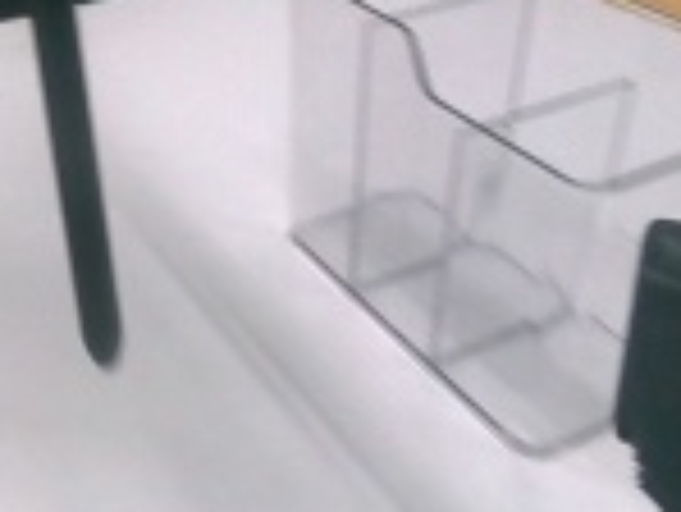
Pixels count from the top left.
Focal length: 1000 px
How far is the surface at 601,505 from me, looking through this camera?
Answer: Roughly 27.6 centimeters.
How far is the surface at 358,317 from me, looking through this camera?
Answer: 33.0 centimeters.
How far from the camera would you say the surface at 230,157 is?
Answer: Roughly 40.7 centimeters from the viewpoint.
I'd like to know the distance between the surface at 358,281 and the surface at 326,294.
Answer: Somewhere around 1.3 centimeters.
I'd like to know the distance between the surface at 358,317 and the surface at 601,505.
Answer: They're about 9.1 centimeters apart.
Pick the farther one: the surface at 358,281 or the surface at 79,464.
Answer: That's the surface at 358,281.
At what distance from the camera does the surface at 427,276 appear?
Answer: Depth: 29.8 centimeters.
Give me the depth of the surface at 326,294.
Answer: Around 33.9 centimeters.
